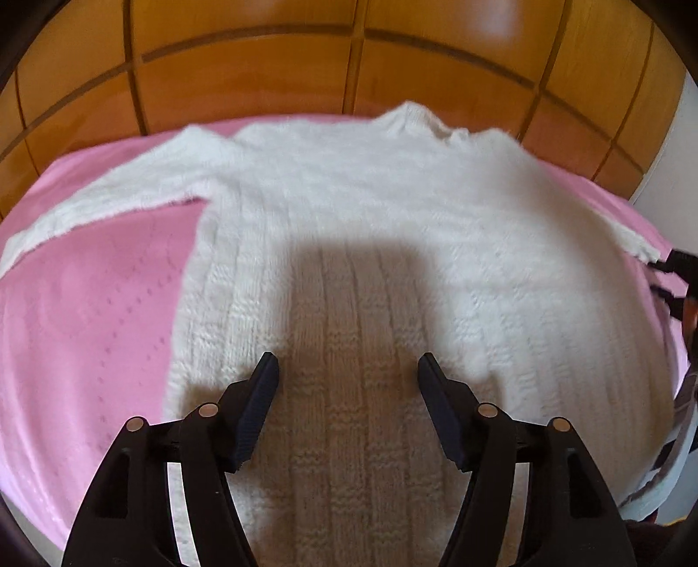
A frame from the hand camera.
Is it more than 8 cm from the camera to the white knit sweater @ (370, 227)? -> yep
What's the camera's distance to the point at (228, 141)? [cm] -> approximately 22.5 cm
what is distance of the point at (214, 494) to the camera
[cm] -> approximately 4.3 cm
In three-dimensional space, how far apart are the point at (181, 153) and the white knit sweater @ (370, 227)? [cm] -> approximately 22.3 cm
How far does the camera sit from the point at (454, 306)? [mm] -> approximately 154 mm
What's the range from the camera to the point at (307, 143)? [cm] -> approximately 24.6 cm
